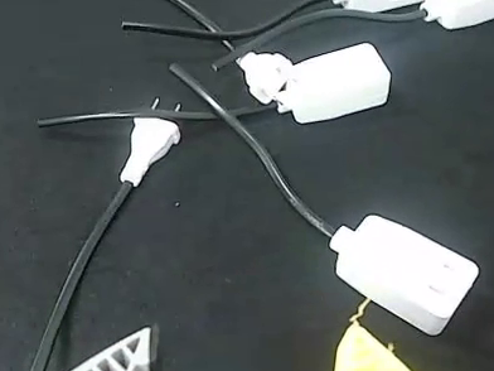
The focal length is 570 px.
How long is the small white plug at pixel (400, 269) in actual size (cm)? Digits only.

5.3

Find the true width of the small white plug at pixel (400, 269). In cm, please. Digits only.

3.3

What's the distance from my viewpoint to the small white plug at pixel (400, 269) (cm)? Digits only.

22.6

